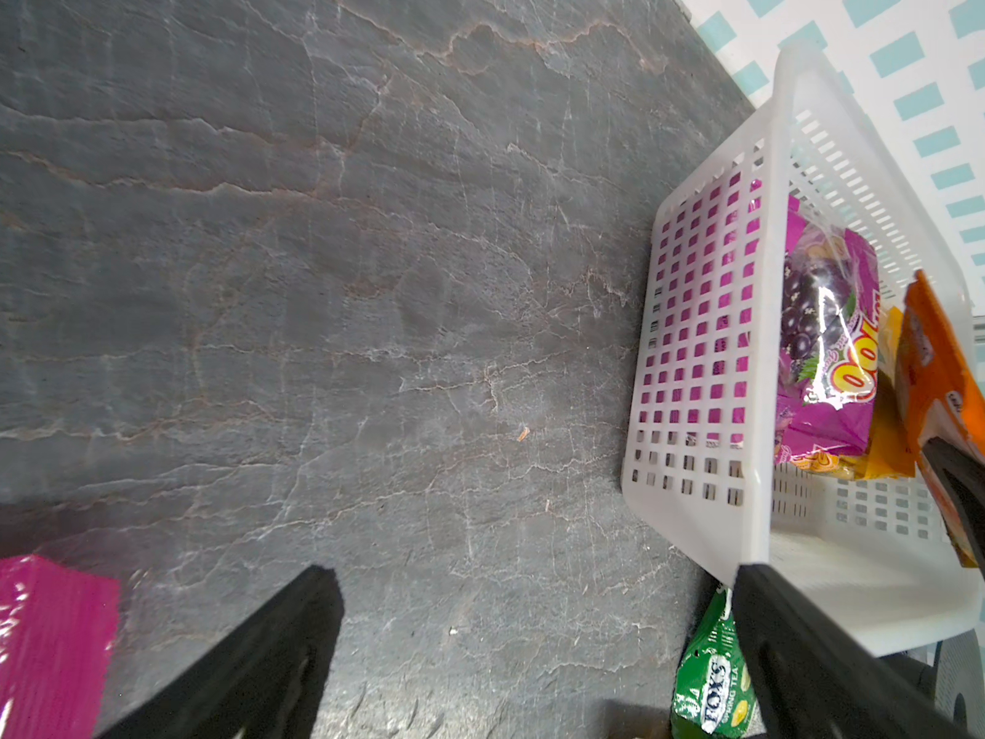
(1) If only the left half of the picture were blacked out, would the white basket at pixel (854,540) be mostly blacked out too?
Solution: no
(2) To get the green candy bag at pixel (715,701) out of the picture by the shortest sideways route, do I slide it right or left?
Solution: right
